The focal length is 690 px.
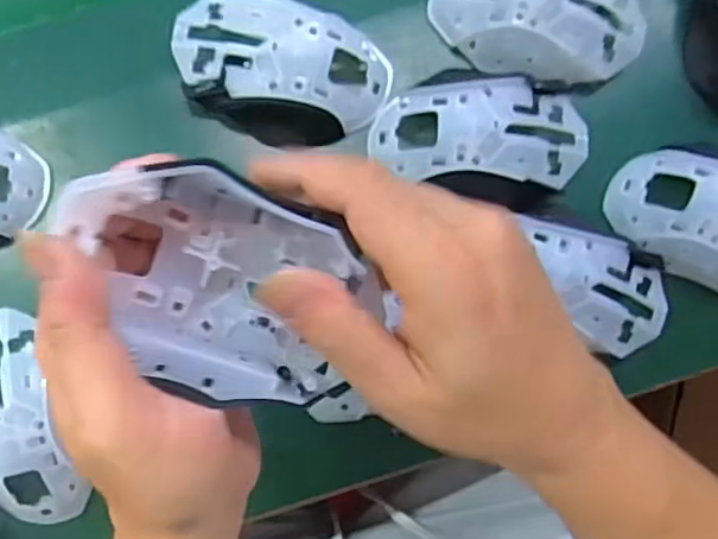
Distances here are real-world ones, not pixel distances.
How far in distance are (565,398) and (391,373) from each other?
0.068m

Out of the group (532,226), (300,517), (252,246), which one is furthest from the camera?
(300,517)

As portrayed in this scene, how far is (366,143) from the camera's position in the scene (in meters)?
0.400

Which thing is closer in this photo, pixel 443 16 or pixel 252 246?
pixel 252 246

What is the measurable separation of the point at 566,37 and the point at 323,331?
25.1cm

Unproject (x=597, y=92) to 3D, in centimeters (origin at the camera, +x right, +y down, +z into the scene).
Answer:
(14.0, -10.2, 42.2)

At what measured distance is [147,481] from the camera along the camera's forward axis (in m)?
0.214

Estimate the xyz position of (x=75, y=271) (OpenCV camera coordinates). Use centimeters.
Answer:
(-8.4, 0.1, 20.2)

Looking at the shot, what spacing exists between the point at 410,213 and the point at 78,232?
108mm

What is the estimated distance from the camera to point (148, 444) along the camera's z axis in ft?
0.690

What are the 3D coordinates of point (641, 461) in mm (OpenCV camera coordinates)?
(110, 76, 265)

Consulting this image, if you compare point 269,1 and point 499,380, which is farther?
point 269,1

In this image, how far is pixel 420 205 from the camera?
230mm

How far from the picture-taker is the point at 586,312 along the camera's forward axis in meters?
0.375

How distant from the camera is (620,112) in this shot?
420 mm

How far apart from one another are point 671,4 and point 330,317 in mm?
332

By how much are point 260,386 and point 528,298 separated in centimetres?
10.0

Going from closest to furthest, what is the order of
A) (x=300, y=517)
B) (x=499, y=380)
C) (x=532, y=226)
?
(x=499, y=380) → (x=532, y=226) → (x=300, y=517)

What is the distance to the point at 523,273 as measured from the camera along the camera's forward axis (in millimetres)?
242

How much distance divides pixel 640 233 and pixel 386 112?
0.160 m

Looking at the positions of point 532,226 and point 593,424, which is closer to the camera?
point 593,424

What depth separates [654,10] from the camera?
43.1cm

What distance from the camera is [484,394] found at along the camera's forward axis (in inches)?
9.19
